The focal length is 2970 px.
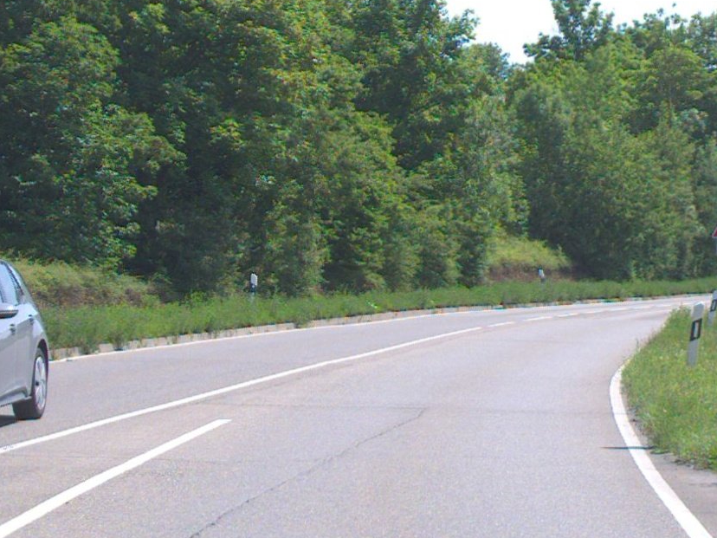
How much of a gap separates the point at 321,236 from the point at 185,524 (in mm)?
61337

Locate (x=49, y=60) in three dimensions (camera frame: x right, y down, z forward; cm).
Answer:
(-690, -464, 6641)

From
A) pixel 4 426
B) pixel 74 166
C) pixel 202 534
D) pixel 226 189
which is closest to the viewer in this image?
pixel 202 534

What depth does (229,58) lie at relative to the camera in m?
76.7

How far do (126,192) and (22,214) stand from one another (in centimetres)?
415

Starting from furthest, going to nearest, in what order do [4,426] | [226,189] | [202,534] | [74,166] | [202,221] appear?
[226,189] → [202,221] → [74,166] → [4,426] → [202,534]

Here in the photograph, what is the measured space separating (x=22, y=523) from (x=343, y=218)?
204 feet

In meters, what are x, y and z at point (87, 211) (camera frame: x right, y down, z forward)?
(-6.08, -1.28, 66.63)

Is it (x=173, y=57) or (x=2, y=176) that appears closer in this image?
(x=2, y=176)

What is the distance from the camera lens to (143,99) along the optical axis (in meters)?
72.2

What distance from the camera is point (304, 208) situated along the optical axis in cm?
7713

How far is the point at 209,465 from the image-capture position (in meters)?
22.2

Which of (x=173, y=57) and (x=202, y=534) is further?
(x=173, y=57)

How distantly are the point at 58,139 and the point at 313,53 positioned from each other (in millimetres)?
9383

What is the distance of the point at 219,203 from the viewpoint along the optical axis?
7718 centimetres

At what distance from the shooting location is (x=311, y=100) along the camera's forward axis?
77.1 meters

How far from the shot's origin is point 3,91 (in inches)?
2769

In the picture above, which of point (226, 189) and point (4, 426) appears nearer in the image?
point (4, 426)

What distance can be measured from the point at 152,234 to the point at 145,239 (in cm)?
603

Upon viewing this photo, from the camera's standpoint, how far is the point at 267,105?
7529 centimetres

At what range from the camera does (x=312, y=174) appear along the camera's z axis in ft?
256

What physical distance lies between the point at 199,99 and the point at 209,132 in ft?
2.93

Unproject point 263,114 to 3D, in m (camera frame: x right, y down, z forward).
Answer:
(-2.37, -3.82, 73.95)
